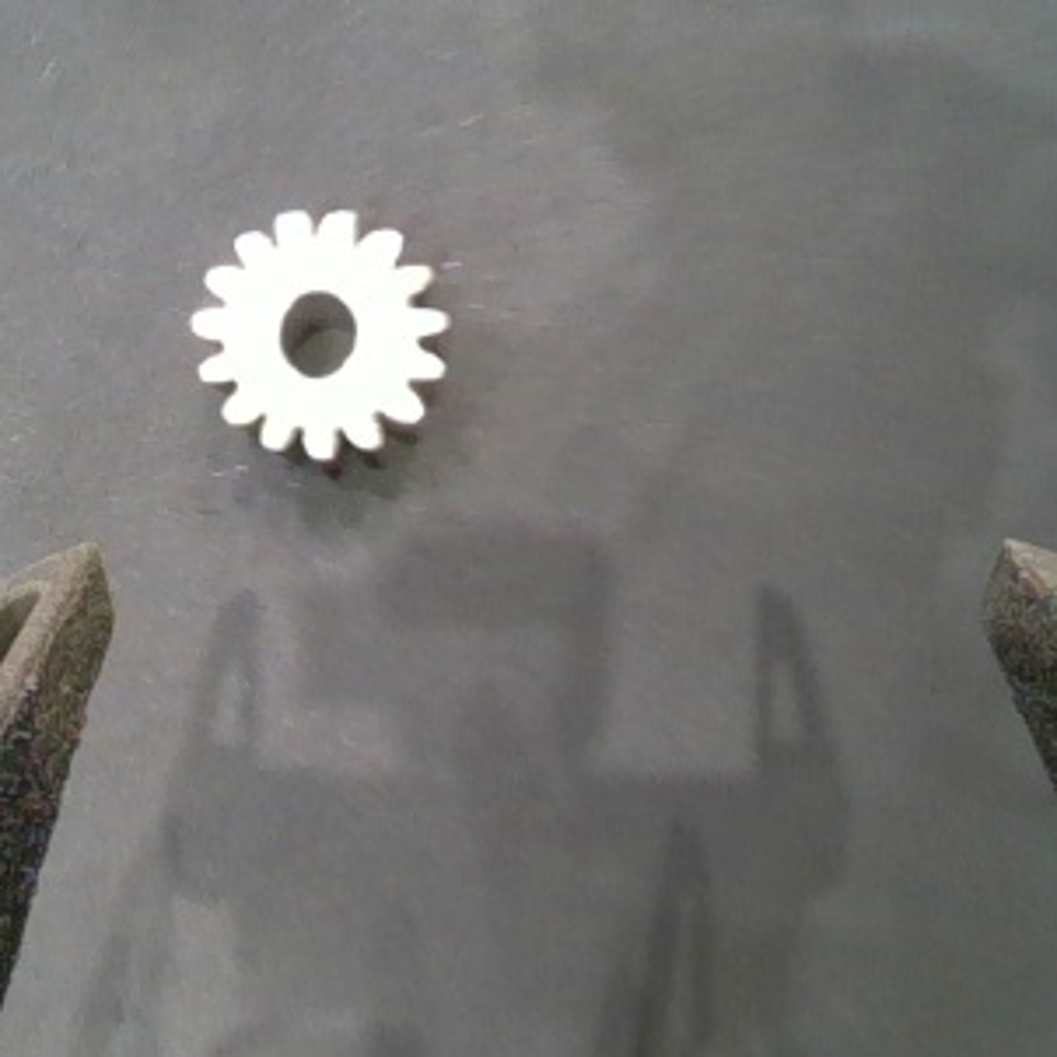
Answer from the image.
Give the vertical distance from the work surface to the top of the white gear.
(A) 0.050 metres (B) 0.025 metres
B
